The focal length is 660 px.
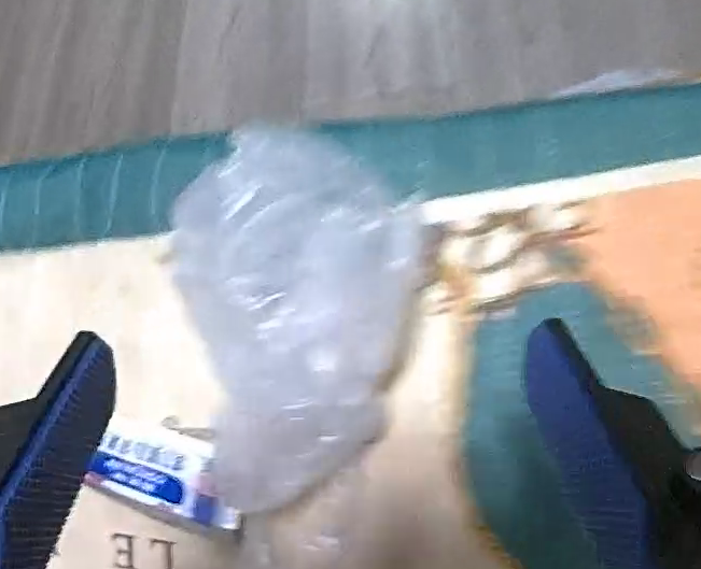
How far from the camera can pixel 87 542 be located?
0.209 metres

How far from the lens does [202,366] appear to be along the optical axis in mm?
211

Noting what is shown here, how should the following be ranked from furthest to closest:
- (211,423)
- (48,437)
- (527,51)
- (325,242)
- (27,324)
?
1. (527,51)
2. (27,324)
3. (211,423)
4. (325,242)
5. (48,437)

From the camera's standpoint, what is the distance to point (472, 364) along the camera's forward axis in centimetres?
18.7

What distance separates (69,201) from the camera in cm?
23.8

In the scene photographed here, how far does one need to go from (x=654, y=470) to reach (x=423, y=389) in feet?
0.369

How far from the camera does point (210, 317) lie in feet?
0.524

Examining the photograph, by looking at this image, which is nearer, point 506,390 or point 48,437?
point 48,437

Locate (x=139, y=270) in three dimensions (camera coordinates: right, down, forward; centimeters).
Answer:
(-7.4, -0.4, 22.5)

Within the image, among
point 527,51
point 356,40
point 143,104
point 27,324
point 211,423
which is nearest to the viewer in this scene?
point 211,423

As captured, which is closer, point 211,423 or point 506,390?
point 506,390

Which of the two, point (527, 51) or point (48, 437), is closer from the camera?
point (48, 437)

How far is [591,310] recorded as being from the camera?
0.179m

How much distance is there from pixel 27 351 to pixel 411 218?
0.157 meters

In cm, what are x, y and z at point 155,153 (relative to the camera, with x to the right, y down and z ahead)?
(-7.2, -4.7, 23.5)

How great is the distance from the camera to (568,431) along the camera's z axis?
10.1 cm

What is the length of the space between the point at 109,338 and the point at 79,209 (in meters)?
0.052

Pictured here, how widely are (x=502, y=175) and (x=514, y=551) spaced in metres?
0.111

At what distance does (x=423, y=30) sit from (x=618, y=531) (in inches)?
18.40

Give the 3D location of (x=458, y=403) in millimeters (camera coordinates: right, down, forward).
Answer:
(30, 35, 186)

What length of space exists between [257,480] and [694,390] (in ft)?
0.395

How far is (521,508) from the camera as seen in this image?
0.175m

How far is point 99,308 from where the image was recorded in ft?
0.742
